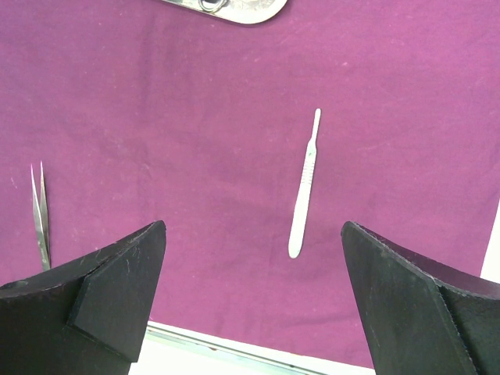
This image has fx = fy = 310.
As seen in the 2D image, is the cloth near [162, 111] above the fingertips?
yes
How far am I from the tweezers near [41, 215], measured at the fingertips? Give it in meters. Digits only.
0.303
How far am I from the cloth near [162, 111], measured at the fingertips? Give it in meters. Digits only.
0.189
